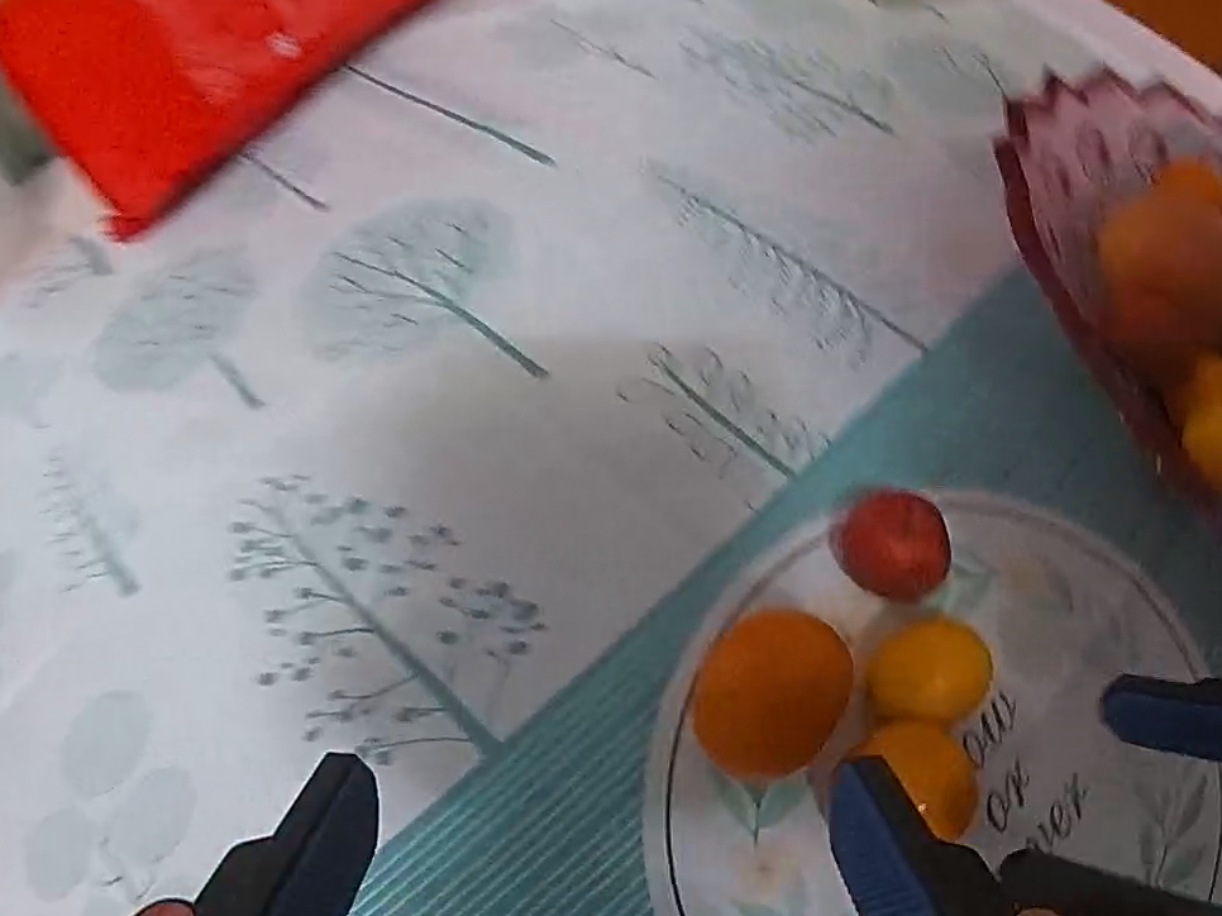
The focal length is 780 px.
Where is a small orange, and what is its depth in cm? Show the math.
Location: (776, 683)
Opposite edges: (722, 768), (815, 617)
Apparent span = sqrt((815 - 722)**2 + (768 - 617)**2) = 177 px
Physical span ~ 4.4 cm
Depth = focal length * physical span / apparent span = 780 * 4.4 / 177 = 19.4 cm
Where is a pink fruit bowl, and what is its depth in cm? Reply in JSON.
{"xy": [1086, 147], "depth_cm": 25.0}
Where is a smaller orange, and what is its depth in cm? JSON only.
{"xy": [1218, 438], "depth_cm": 19.1}
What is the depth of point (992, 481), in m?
0.244
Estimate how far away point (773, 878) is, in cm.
20.2
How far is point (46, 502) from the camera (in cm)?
27.1
